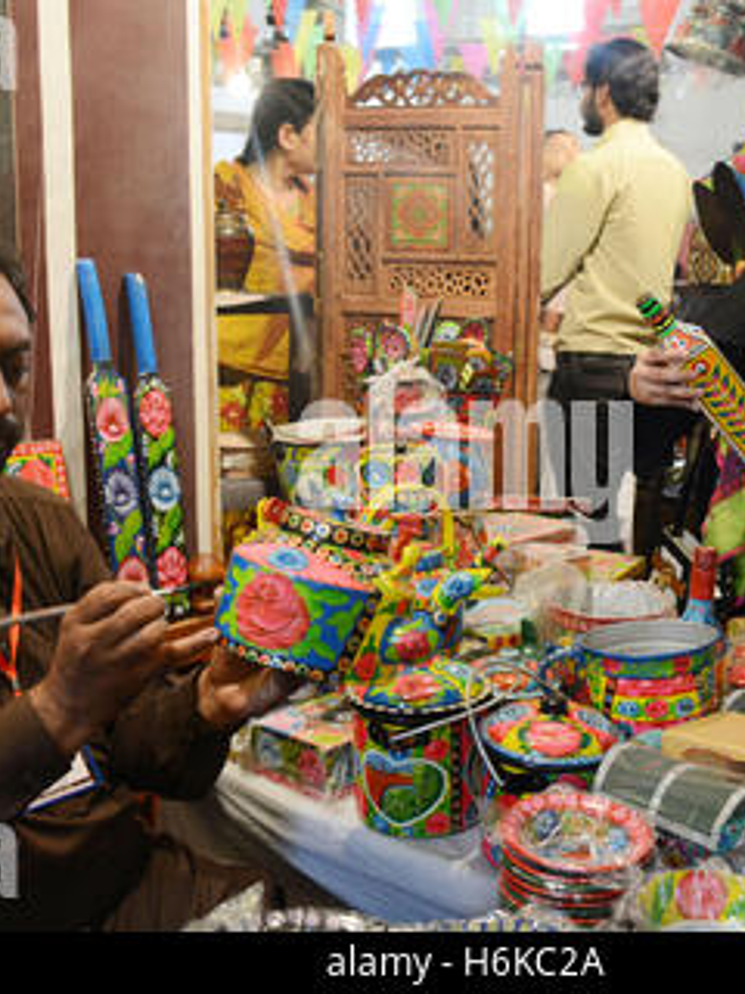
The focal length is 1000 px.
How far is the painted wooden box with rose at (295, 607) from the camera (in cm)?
102.4
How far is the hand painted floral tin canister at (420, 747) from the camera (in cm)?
119.8
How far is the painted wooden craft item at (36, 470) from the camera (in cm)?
243.9
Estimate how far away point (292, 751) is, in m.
1.363
